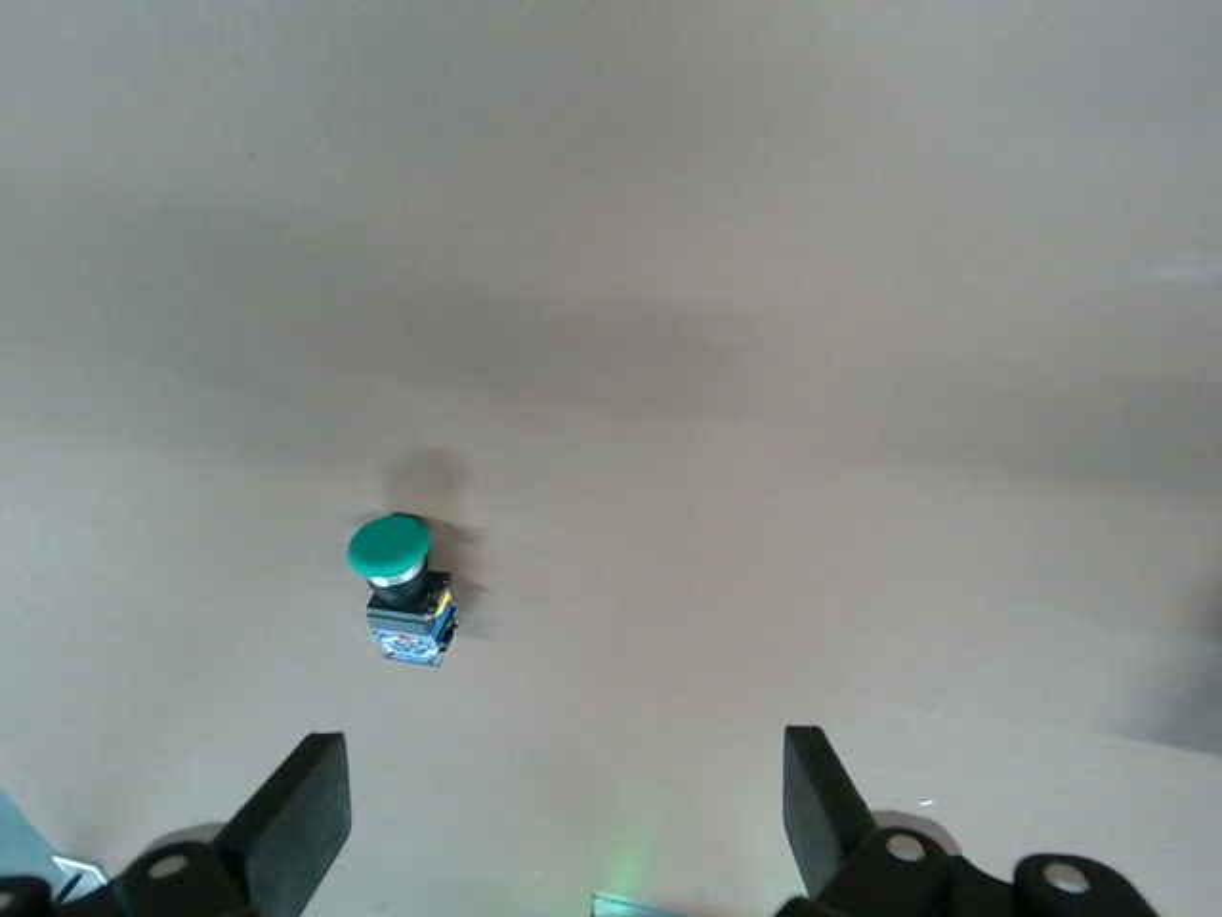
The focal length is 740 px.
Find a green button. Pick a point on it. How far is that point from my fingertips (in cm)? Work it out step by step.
Where the fingertips would meet: at (571, 746), depth ≈ 16.4 cm
Green button: at (388, 545), depth ≈ 34.6 cm
Ahead = object depth - fingertip depth = 34.6 - 16.4 = 18.2 cm
Right of the fingertips ≈ -9.7 cm
Down from the fingertips ≈ -2.6 cm
Distance = √(ahead² + right² + down²) = √(18.2² + (-9.7)² + (-2.6)²) = 20.8 cm
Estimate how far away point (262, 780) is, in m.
0.568
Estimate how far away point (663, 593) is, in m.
0.355
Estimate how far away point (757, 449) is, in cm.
29.7
